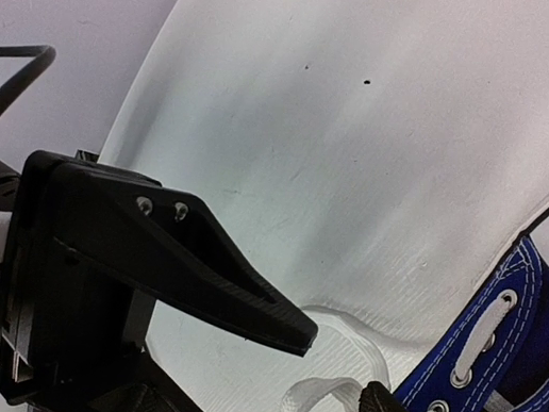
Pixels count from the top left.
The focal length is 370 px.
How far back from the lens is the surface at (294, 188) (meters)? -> Its depth is about 0.264 m.
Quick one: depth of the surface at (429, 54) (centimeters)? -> Close to 20.2 cm.
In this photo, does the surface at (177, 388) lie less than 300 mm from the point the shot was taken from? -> yes
